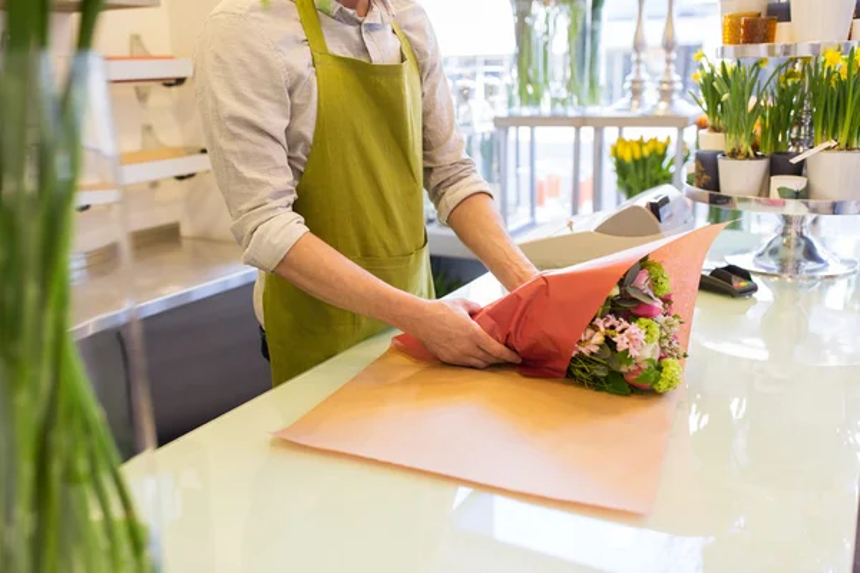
> From the camera, how far is the red wrapping paper at x=512, y=403 (centimetres)?
191 centimeters
> Estimate how far from the lens the black object on counter at x=730, y=282 is. I need it in centimetres.
249 centimeters
> What depth does the camera see the bouquet of flowers at (centimetres)?
190 centimeters
> Which one is more in the foreground, the point at x=270, y=235 or the point at x=15, y=470?
the point at x=15, y=470
> If you stretched a string from the red wrapping paper at x=512, y=403 straight to the black object on counter at x=730, y=282, how long would it be (centimetres)?
75 centimeters
> camera to the point at x=293, y=492 distance pls
I need it in centimetres.
170 centimeters
